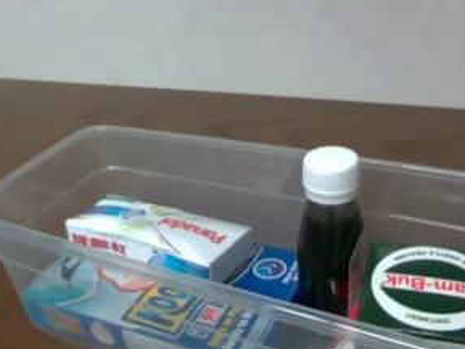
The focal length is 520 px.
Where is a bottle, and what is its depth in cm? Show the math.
Location: (332, 219)
Edge pixels: (302, 229), (361, 232)
Span in the image = sqrt((361 - 302)^2 + (232 - 229)^2) = 59 px
Physical span: about 3.3 cm
Distance = focal length * physical span / span in the image = 520 * 3.3 / 59 = 29.1 cm
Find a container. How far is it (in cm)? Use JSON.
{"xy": [221, 179], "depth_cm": 36.2}
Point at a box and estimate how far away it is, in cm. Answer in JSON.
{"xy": [197, 245], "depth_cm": 32.1}
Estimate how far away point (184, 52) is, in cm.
69.1
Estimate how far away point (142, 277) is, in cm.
24.7
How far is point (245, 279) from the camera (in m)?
0.328
